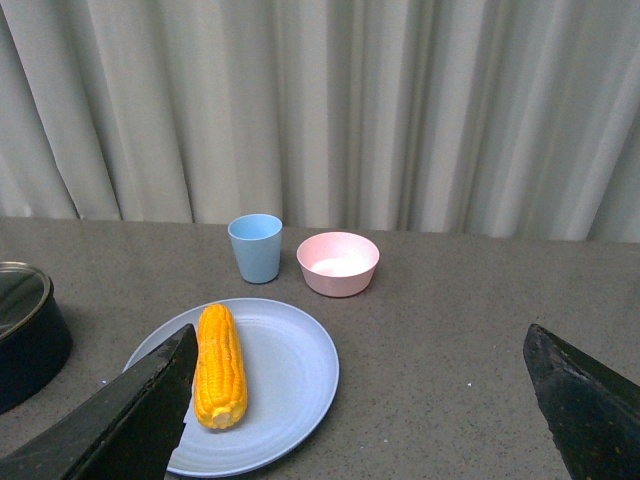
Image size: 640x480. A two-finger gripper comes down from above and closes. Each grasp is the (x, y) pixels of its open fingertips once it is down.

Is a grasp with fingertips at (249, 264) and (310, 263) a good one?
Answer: No

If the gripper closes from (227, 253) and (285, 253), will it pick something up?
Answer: Yes

